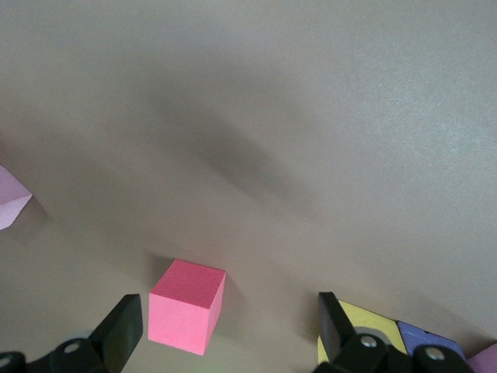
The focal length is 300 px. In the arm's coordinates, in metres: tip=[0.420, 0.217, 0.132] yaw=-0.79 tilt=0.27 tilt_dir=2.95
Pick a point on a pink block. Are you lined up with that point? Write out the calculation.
Pink block: pixel (185, 301)
Spot straight below the gripper: (269, 213)
Gap right in the image ~ -0.068 m
Gap up in the image ~ -0.068 m
Image right, in the arm's axes = (cos(yaw), sin(yaw)) = (cos(-0.79), sin(-0.79)) = (0.704, -0.710)
Image up, in the arm's axes = (-sin(yaw), cos(yaw)) = (0.710, 0.704)
Move = gap right * image right + gap up * image up = -0.068 * (0.704, -0.710) + (-0.068) * (0.710, 0.704) = (-0.096, 0.000) m
Target = tip + move = (0.420, 0.217) + (-0.096, 0.000) = (0.324, 0.217) m
Length of the move = sqrt((-0.096)**2 + 0.000**2) = 0.096 m
Lined up (within 0.02 m)? 0.096 >= 0.02, so no
